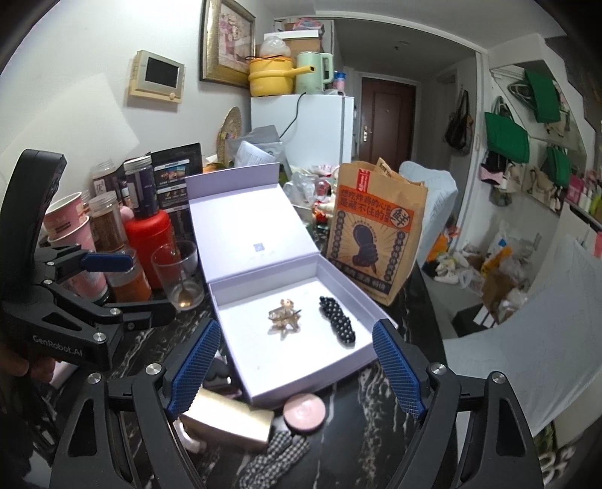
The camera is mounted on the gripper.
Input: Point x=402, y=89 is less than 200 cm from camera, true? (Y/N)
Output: N
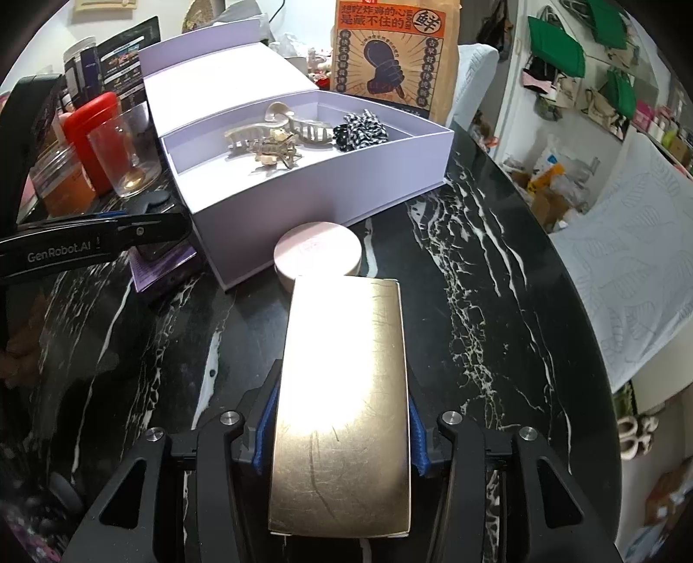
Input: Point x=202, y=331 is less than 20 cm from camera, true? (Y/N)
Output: Y
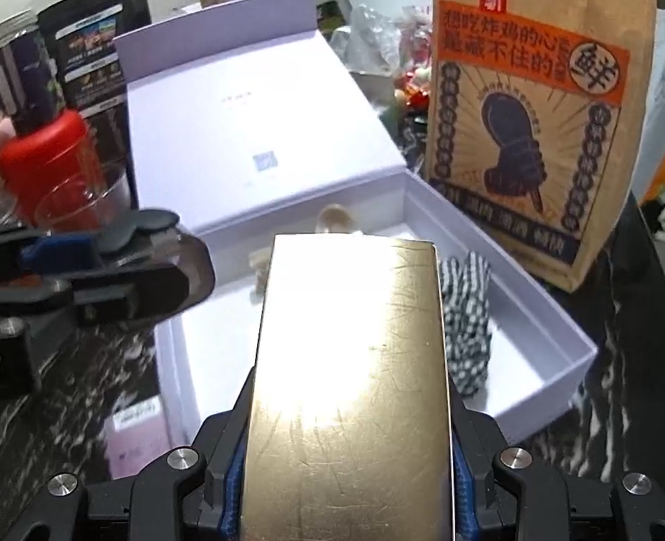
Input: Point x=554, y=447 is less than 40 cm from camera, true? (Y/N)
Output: Y
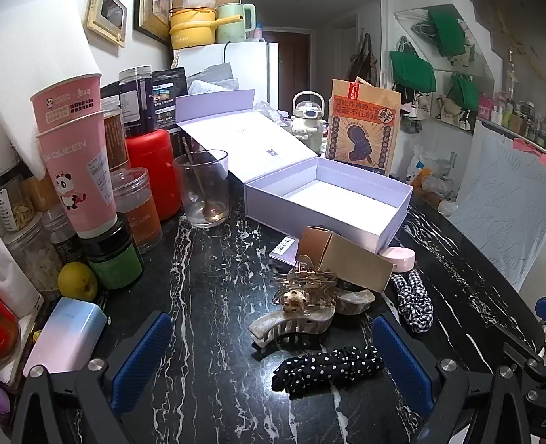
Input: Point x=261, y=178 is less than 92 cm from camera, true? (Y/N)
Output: Y
